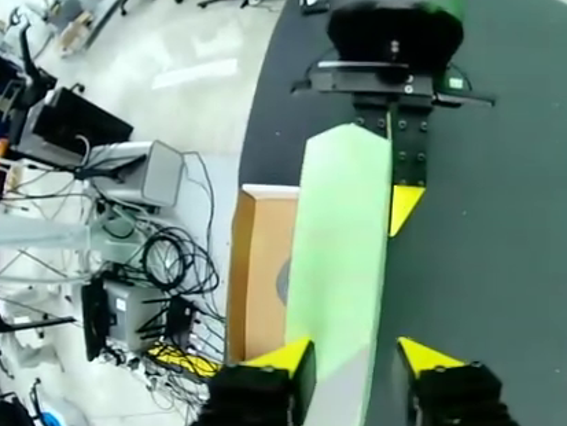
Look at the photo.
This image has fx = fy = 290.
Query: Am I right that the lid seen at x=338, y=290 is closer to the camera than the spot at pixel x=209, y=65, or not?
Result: yes
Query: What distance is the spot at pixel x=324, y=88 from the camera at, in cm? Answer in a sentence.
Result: The spot at pixel x=324, y=88 appears at a camera distance of 16.7 cm.
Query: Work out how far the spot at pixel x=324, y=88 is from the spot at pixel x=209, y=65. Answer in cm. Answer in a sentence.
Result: Going straight from the spot at pixel x=324, y=88 to the spot at pixel x=209, y=65 covers 145.5 cm.
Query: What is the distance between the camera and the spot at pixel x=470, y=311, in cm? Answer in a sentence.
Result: The spot at pixel x=470, y=311 appears at a camera distance of 24.7 cm.
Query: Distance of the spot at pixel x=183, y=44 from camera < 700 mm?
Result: no
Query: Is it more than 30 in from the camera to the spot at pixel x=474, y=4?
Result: no
